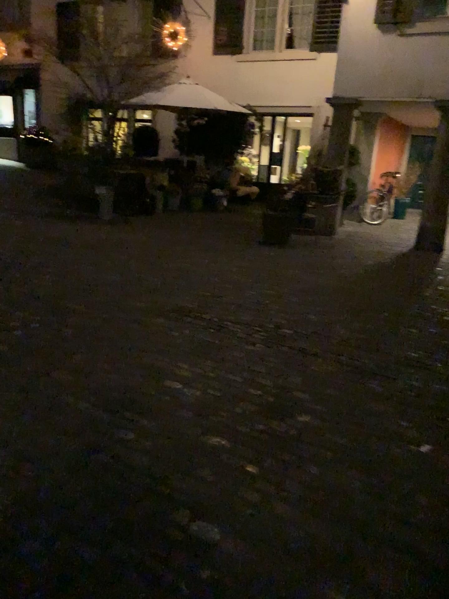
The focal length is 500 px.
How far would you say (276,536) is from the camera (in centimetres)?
176

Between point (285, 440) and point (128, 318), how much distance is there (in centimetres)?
176

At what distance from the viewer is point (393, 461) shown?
228 centimetres

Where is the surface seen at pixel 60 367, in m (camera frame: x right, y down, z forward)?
(-0.93, 0.43, 2.84)

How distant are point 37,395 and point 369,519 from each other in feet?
5.43

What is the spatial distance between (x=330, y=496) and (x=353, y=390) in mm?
1077

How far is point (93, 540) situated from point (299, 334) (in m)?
2.42

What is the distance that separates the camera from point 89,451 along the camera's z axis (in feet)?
6.95

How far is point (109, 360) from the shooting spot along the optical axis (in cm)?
301

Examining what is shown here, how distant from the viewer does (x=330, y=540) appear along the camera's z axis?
1.76 meters

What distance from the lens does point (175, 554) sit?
1.66 m

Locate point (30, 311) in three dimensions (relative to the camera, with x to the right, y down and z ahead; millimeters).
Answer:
(-1413, 134, 3631)

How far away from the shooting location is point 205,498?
75.7 inches

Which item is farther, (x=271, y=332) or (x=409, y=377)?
(x=271, y=332)

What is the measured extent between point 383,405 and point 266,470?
3.41ft

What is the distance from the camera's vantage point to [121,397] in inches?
102

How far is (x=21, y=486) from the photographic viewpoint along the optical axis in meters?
1.84

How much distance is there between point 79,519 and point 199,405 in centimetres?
99

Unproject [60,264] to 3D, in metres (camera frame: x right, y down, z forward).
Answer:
(-1.61, -0.28, 4.92)

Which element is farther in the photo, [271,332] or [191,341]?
[271,332]
